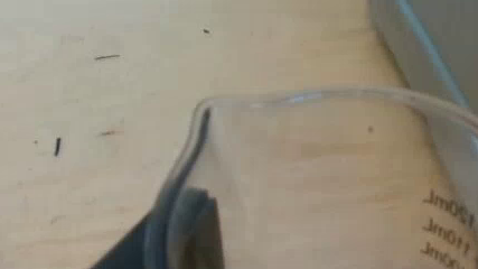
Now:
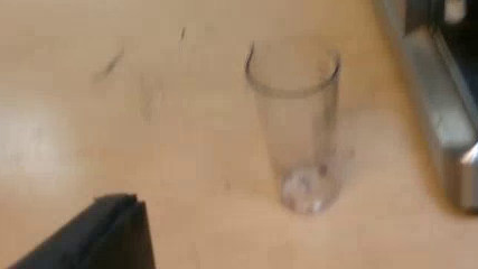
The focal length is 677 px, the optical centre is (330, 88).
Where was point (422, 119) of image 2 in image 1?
out of view
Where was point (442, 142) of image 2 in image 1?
out of view
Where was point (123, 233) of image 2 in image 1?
on the gripper
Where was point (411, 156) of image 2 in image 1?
out of view
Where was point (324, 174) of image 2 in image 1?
out of view
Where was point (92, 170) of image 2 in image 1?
out of view
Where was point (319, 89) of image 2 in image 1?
out of view
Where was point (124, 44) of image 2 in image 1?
out of view
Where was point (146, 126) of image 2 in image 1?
out of view
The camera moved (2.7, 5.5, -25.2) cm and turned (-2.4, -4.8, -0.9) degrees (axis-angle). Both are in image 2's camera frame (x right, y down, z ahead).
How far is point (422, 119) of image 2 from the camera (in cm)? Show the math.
Match in image 1: out of view, so can't triangulate
Depth ≈ 44.4 cm
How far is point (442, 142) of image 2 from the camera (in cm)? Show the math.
Match in image 1: out of view, so can't triangulate
Depth ≈ 40.5 cm
